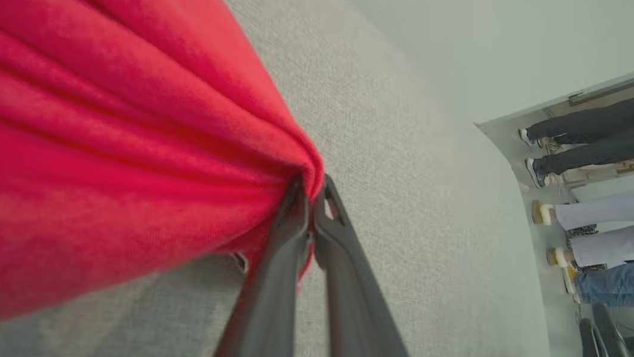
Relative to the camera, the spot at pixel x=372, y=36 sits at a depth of 27.4 centimeters.
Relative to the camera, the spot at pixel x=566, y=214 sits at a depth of 160.9 centimeters.
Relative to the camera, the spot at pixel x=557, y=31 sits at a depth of 57.7 centimeters.
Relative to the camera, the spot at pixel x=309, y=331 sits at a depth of 14.6 centimeters.
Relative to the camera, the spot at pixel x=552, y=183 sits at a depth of 202.7 centimeters.
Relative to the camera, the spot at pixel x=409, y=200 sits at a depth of 23.3 centimeters.
